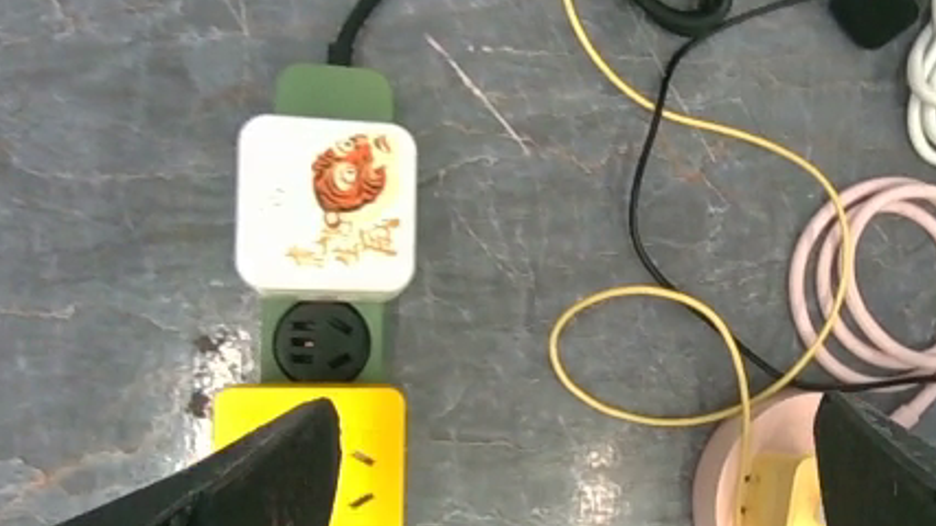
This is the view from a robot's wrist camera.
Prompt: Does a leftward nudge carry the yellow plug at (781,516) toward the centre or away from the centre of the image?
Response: Toward the centre

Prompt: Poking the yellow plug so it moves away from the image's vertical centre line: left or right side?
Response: Left

